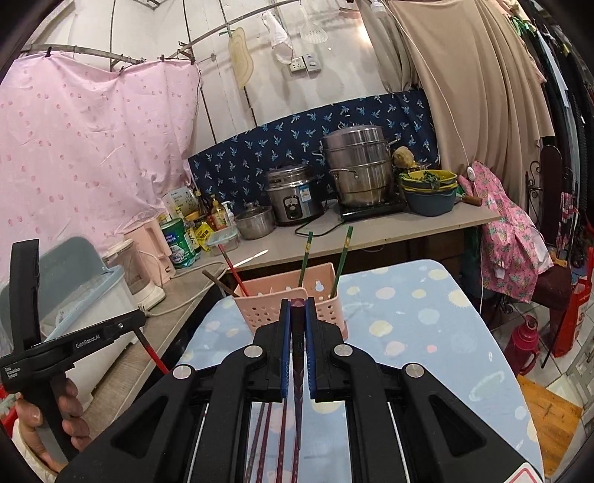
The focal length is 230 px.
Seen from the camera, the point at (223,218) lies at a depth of 119.0 centimetres.
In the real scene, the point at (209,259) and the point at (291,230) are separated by 38.4 centimetres, point to point.
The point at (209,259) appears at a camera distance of 95.6 centimetres.
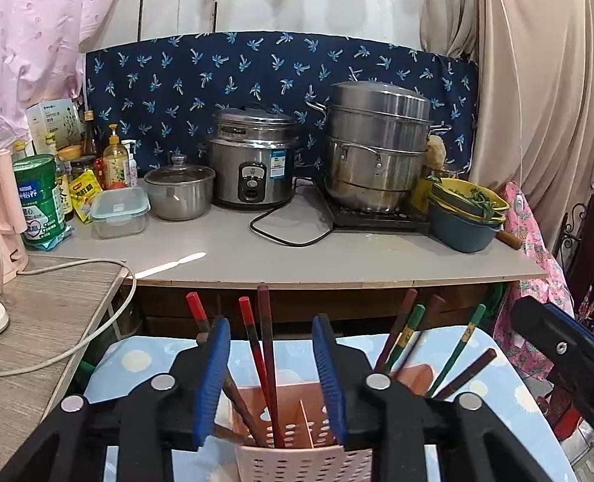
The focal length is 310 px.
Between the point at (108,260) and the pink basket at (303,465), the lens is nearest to the pink basket at (303,465).
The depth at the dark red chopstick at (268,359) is 21.1 centimetres.
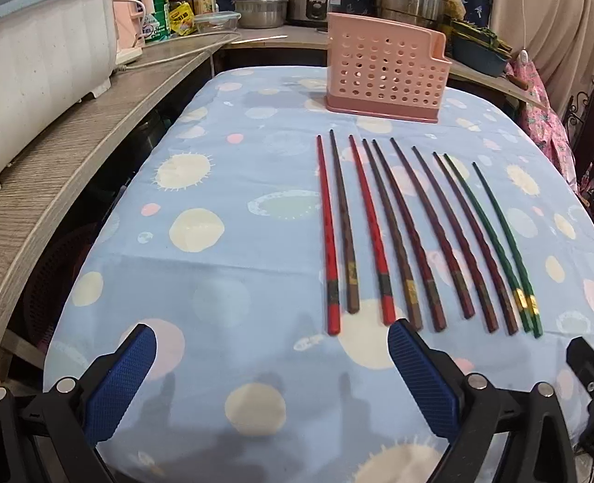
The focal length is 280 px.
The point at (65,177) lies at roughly 17.6 centimetres from the camera.
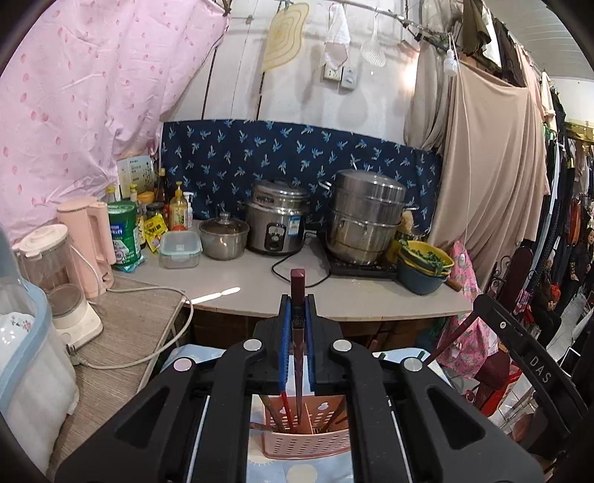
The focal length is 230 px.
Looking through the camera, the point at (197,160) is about 97.9 centimetres away.
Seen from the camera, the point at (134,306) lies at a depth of 44.1 centimetres.
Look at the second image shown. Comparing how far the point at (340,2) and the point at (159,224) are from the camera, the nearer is the point at (159,224).
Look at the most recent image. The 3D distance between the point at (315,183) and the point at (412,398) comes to 105.8 centimetres.
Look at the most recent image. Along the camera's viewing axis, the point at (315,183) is 105.7 centimetres out.
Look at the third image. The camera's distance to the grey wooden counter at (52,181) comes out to 17.3 centimetres.
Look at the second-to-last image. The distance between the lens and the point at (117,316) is 17.3 centimetres.
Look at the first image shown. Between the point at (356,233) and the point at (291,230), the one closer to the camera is the point at (356,233).
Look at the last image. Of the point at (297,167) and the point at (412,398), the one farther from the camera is the point at (297,167).
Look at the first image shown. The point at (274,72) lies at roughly 107.0 centimetres from the camera.
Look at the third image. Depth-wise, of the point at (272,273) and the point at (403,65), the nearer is the point at (272,273).
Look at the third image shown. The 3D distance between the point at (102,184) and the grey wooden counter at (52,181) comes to 40.3 centimetres.
